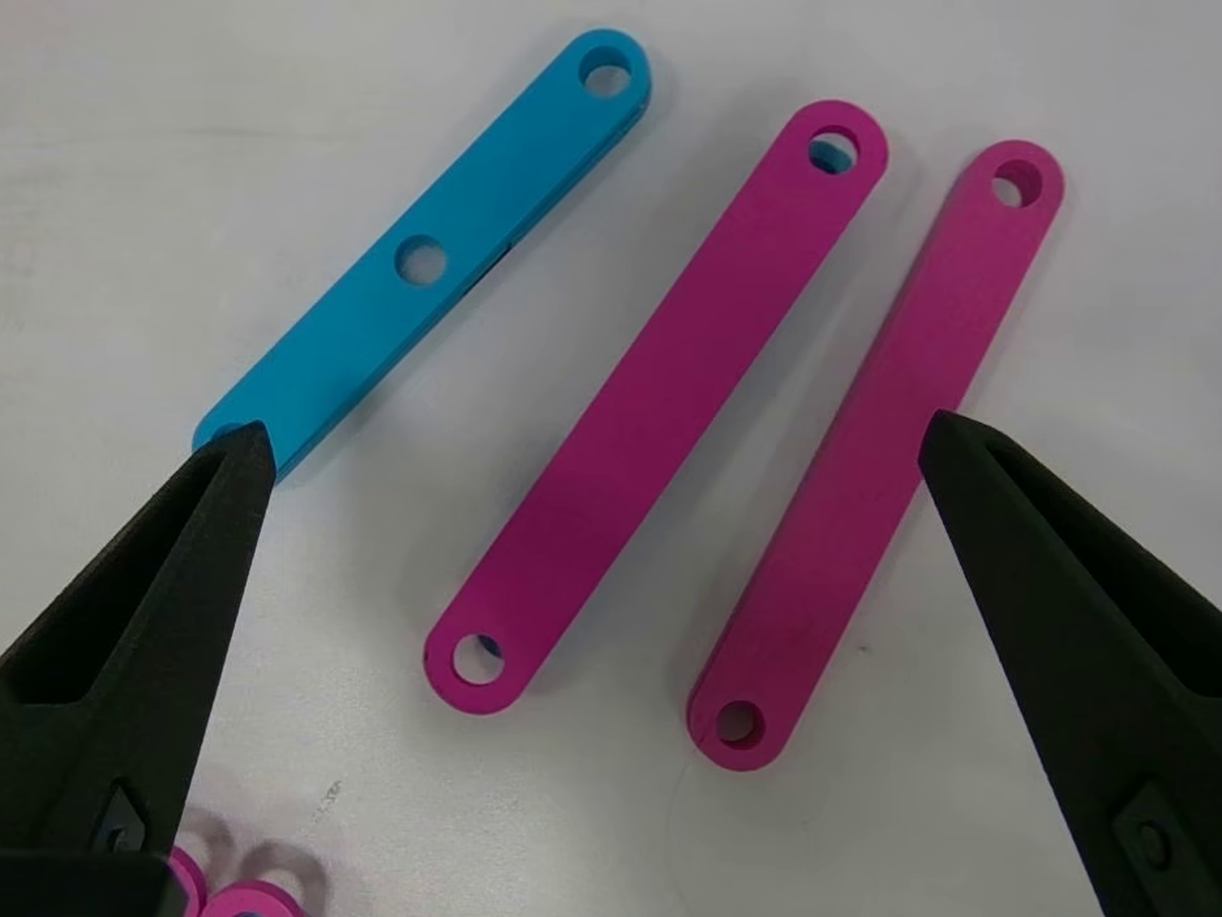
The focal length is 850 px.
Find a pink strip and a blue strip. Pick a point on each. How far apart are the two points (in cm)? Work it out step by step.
Pink strip: at (749, 271), depth ≈ 15.4 cm
Blue strip: at (562, 125), depth ≈ 16.3 cm
Offset in the image plane ≈ 4.5 cm
Depth offset = 16.3 − 15.4 = 0.9 cm
Total distance = √(offset in the image plane² + depth offset²) = √(4.5² + 0.9²) = 4.6 cm
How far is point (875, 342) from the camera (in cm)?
16.2
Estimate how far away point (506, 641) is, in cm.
15.1
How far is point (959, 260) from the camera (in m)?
0.16
